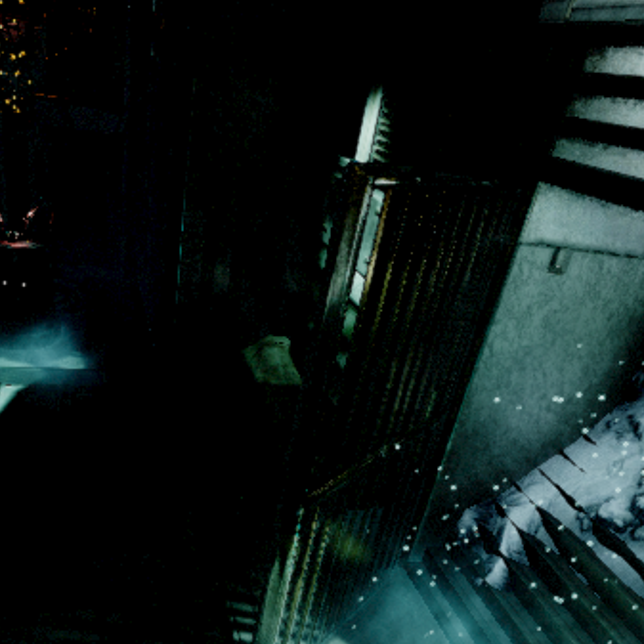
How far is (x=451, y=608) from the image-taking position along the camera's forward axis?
427cm

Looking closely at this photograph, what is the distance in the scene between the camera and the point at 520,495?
15.1ft

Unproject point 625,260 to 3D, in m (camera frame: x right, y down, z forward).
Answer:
(1.96, -0.35, 4.19)

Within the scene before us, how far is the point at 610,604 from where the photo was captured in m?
3.74

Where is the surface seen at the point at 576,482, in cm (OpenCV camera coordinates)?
(187, 120, 444)

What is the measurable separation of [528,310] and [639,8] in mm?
1743

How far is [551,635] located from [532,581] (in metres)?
0.39

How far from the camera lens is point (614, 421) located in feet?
15.2

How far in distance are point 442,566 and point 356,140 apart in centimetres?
371

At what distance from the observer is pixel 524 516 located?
4441 millimetres

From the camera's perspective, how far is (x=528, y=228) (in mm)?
3853

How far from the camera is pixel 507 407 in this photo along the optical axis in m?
4.37

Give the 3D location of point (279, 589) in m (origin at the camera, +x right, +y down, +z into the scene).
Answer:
(-0.21, 1.35, 2.87)

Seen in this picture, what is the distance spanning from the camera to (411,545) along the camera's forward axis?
4.61m

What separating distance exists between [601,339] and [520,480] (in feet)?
3.96

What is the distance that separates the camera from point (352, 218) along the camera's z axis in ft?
7.53

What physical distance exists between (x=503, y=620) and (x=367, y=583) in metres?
1.01

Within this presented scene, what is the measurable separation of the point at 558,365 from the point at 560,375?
0.09 m
